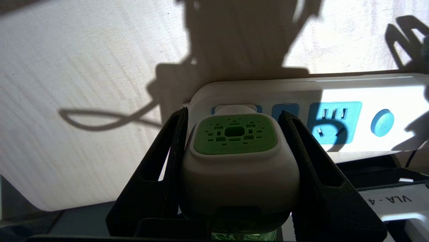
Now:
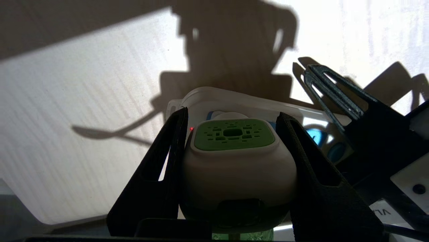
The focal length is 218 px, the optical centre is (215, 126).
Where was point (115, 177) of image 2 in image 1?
[113, 164]
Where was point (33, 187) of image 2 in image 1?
[25, 173]
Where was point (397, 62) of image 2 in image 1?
out of view
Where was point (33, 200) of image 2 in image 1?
[27, 187]
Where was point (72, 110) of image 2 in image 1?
[59, 89]
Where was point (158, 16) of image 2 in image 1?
out of view
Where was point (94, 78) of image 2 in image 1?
[80, 51]
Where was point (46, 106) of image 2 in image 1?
[27, 84]
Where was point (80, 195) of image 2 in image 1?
[77, 182]
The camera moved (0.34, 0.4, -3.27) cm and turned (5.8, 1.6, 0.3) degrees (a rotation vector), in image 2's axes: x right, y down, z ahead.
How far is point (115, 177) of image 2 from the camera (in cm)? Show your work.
Match in image 1: (113, 164)
Lens distortion: small
Without the rotation = (113, 164) rotated by (-5.8, -1.6, -0.3) degrees = (103, 189)
Shift in x = 103 − 115 = -12 px
Pixels from centre = 103 − 215 = -112 px
Depth = (focal length × move right − pixels from centre × move ahead) ÷ shift = (218 × 0.34 − (-112) × (-3.27)) ÷ (-12) = (74.12 − 366.24) ÷ (-12) = -292.12 ÷ (-12) = 24.3 cm
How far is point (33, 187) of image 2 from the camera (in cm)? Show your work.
Match in image 1: (25, 173)
Lens distortion: small
Without the rotation = (25, 173) rotated by (-5.8, -1.6, -0.3) degrees = (9, 199)
Shift in x = 9 − 33 = -24 px
Pixels from centre = 9 − 215 = -206 px
Depth = (focal length × move right − pixels from centre × move ahead) ÷ shift = (218 × 0.34 − (-206) × (-3.27)) ÷ (-24) = (74.12 − 673.62) ÷ (-24) = -599.5 ÷ (-24) = 25.0 cm
